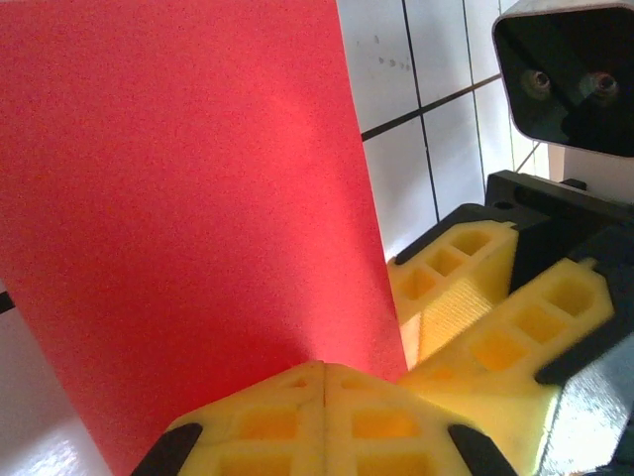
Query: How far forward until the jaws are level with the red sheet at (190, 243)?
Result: 1.9 centimetres
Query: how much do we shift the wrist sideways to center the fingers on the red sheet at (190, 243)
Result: left by 3.3 centimetres
